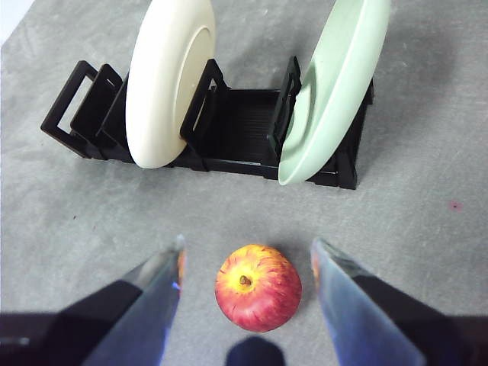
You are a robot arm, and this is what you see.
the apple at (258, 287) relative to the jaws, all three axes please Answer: I'd say 0.007 m to the right, 0.105 m down and 0.110 m forward.
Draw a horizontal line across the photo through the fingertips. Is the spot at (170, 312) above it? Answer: No.
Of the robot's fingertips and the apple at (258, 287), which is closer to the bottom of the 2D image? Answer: The apple at (258, 287) is closer to the bottom edge than the robot's fingertips.
